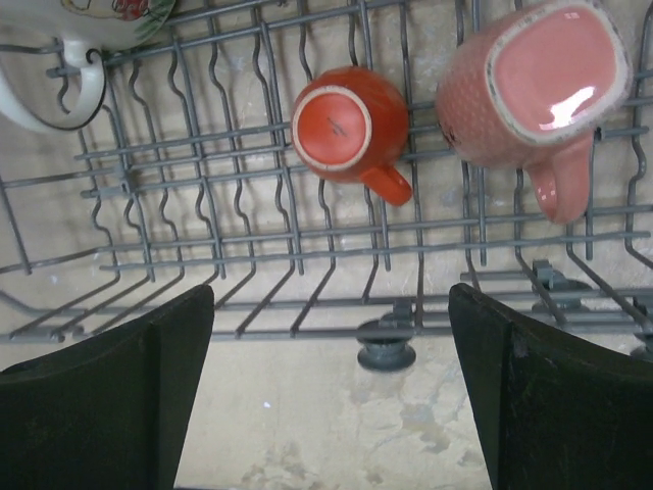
Which sideways direction is toward the pink ceramic mug located at (526, 89) for the gripper, left or right?
[A] left [B] right
[B]

Does the orange mug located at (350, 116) lie within 0.01 meters of the gripper's line of approach?
[A] Yes [B] No
[B]

Which direction, right or left, would a robot push the dish rack located at (123, 173) to get it to the pink ceramic mug located at (526, 89)?
[A] left [B] right
[B]

With respect to the camera, is the dish rack located at (123, 173) moved farther or closer when it's brought to the orange mug located at (350, 116)?
[A] closer [B] farther
[A]

gripper goes 0.07 meters forward, fingertips short of the pink ceramic mug located at (526, 89)?
[A] Yes [B] No
[B]

